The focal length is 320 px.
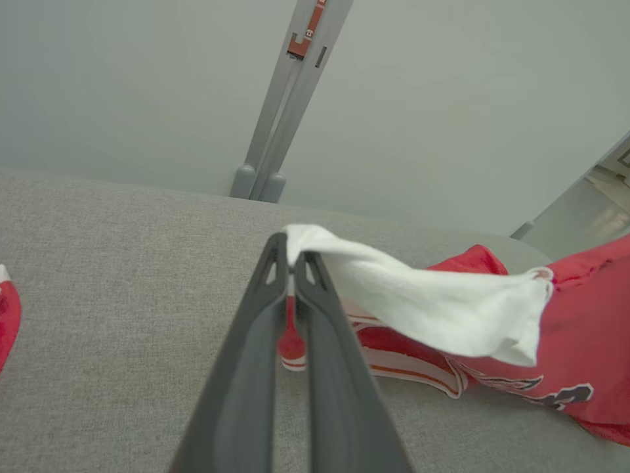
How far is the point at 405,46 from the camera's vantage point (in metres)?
0.57

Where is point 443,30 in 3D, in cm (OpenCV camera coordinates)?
(22.9, -36.5, 57.4)

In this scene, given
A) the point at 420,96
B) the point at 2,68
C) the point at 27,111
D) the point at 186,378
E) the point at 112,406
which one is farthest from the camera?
the point at 420,96

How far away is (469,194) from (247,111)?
67.7 centimetres

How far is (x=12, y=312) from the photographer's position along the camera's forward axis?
0.18 metres

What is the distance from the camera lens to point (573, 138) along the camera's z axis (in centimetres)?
90.5

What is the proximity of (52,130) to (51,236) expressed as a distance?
1.288 feet

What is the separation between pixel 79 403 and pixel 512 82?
0.88m

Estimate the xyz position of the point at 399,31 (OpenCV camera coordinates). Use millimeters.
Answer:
(145, -352, 550)

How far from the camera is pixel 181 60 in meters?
0.48

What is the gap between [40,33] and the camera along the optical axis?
393 mm

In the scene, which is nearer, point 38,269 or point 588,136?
point 38,269

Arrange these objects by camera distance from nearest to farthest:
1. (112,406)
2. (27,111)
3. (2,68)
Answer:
1. (112,406)
2. (2,68)
3. (27,111)

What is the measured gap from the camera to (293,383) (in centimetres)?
22.5

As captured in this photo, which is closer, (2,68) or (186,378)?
(186,378)

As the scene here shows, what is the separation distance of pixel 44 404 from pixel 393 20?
2.136 feet

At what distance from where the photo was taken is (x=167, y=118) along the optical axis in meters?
0.54

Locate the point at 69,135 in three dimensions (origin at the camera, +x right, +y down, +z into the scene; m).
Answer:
(-0.425, -0.177, 0.503)

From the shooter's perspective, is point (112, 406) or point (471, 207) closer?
point (112, 406)

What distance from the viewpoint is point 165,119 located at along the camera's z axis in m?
0.54

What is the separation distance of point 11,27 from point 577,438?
830 mm

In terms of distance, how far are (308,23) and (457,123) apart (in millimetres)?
413

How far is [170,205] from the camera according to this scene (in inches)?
12.63
